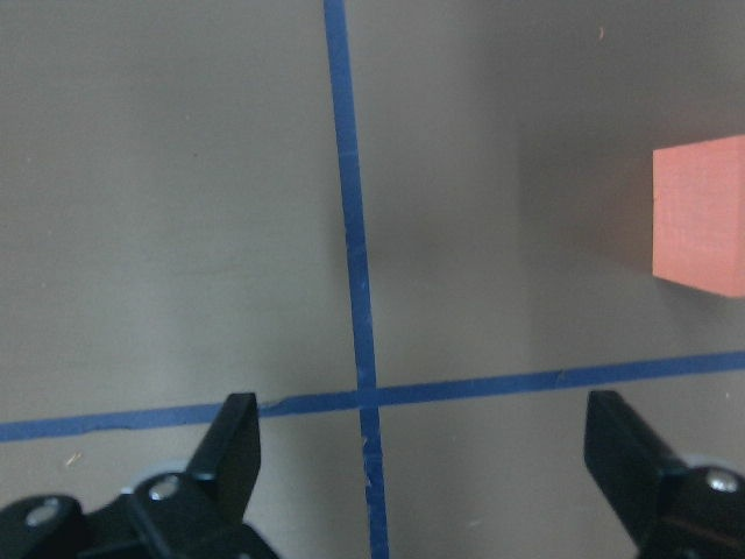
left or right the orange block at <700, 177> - right
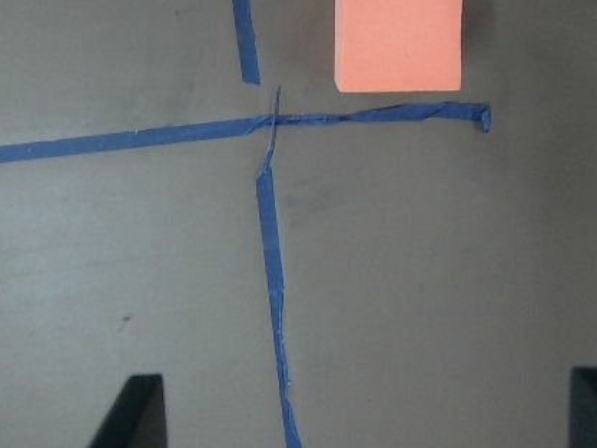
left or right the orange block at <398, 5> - right
